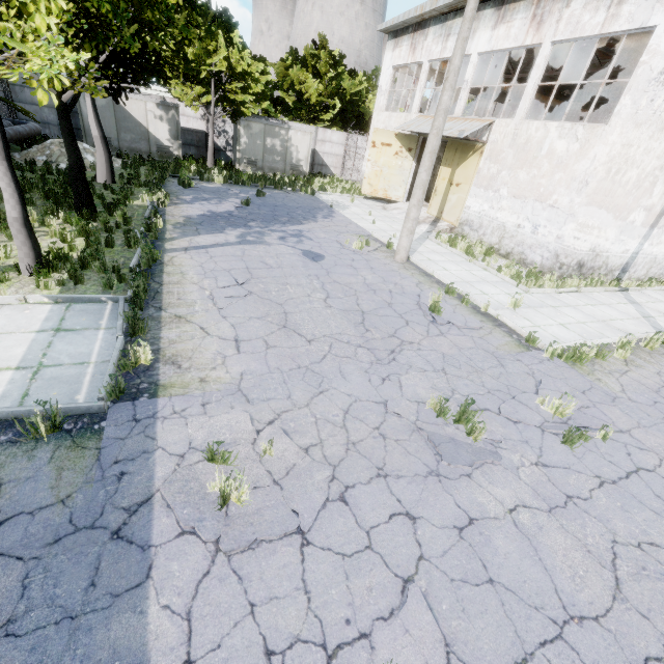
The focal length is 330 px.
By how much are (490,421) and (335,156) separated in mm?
29686

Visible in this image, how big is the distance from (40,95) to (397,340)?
771cm

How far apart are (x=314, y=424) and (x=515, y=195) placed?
49.0ft

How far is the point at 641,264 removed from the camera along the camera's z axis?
1470cm

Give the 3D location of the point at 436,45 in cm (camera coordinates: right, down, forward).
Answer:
(581, -1597, 1848)

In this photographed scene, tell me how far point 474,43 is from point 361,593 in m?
22.1

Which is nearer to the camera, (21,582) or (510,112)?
(21,582)

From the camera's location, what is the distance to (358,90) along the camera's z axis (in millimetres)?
29766

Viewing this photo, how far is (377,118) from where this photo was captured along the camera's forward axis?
24266 millimetres

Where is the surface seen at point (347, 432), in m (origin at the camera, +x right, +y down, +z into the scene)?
(0.22, 1.45, 4.81)

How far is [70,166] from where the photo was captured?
32.4ft

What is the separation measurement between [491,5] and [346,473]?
21283 millimetres

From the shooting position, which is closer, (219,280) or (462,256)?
(219,280)

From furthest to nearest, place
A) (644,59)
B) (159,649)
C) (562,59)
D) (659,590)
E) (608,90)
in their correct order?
(608,90), (562,59), (644,59), (659,590), (159,649)

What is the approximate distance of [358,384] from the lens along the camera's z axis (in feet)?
19.0

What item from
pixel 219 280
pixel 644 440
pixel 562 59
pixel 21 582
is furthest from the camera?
pixel 562 59

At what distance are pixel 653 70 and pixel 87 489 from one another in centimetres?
1727

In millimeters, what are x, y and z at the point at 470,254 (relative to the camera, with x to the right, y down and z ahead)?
(5932, -3310, 14219)

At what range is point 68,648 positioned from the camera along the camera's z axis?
252 centimetres

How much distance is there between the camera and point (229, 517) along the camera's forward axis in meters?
3.53

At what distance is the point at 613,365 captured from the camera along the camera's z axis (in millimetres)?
8008

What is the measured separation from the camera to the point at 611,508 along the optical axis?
4.45 metres
